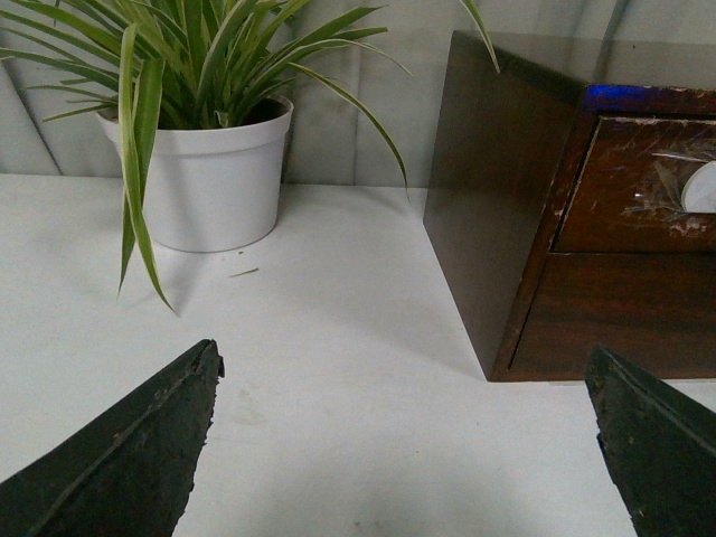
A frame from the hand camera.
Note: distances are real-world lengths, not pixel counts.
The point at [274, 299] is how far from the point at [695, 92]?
approx 32 cm
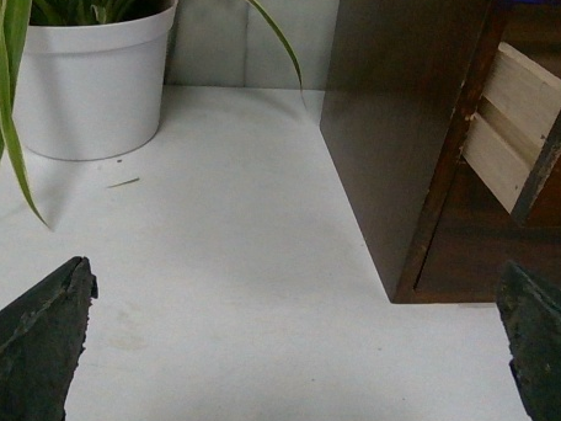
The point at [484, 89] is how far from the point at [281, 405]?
approx 20 cm
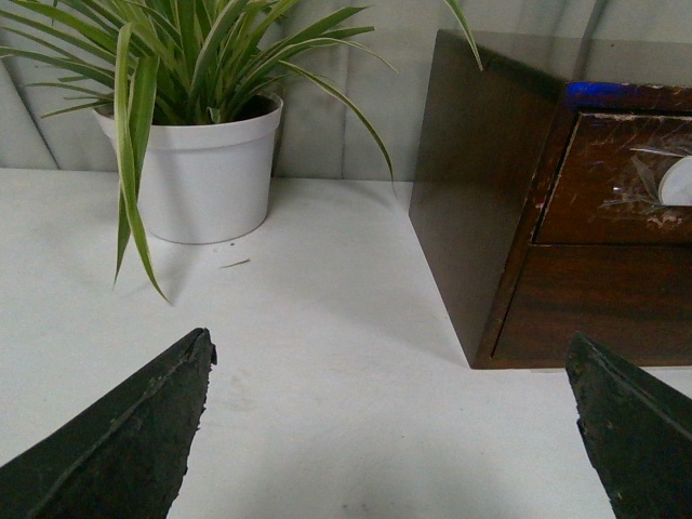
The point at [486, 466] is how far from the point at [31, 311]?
approx 37 cm
